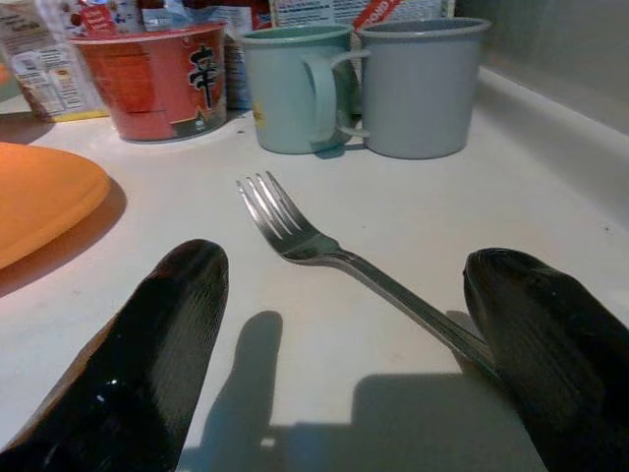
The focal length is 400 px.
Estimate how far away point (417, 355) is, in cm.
13.7
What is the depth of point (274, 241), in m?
0.20
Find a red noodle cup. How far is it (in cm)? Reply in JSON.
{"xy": [160, 79], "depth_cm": 32.5}
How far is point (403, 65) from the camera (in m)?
0.25
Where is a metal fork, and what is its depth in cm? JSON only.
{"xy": [298, 241], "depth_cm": 19.9}
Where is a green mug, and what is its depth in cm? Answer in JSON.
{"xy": [296, 90], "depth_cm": 27.6}
